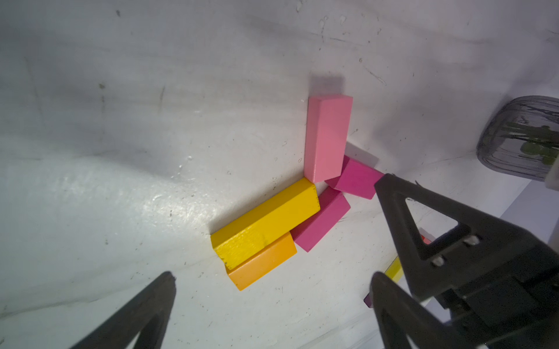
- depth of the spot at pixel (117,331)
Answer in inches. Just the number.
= 2.4
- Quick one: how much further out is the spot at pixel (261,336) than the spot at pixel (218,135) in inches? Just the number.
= 4.9
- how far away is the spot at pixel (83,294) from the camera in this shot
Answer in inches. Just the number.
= 5.0
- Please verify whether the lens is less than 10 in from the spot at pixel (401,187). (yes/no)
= Yes
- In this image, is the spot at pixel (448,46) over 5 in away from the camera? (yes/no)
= Yes
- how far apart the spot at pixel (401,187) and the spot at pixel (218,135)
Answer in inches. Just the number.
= 5.7
